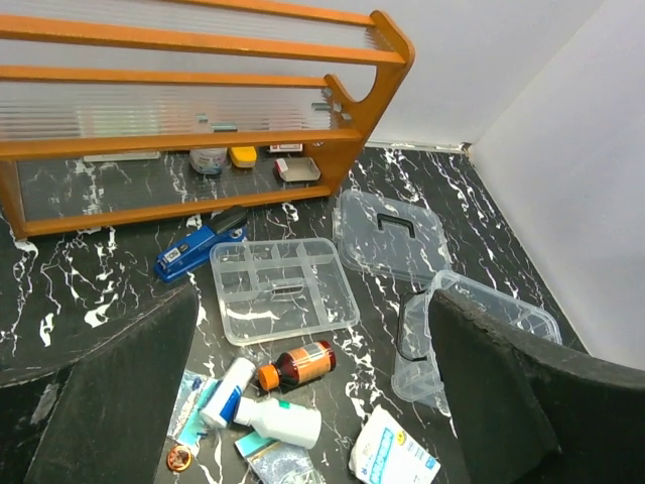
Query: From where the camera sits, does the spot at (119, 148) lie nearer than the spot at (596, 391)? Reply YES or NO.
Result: NO.
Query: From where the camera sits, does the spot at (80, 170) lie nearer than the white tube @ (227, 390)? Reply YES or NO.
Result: NO.
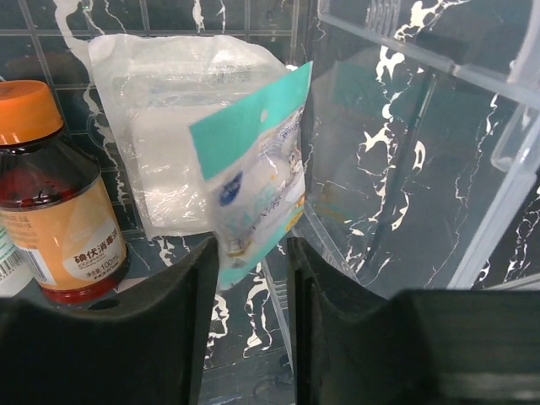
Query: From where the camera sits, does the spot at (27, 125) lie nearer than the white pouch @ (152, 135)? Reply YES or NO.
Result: YES.
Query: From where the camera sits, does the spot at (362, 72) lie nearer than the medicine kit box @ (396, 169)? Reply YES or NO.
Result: YES.
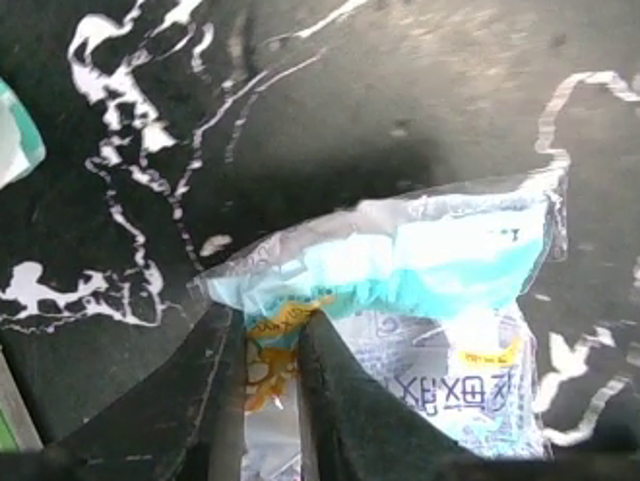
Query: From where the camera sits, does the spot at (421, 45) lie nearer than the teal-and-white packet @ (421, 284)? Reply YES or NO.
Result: NO.
